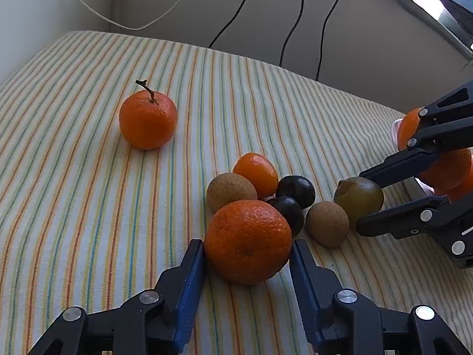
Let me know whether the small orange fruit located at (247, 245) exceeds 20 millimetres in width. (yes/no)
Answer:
yes
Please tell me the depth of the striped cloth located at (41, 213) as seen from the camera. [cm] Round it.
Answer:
11 centimetres
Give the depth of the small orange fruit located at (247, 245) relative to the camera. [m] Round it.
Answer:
0.10 metres
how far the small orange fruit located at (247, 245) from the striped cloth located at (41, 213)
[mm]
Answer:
106 millimetres
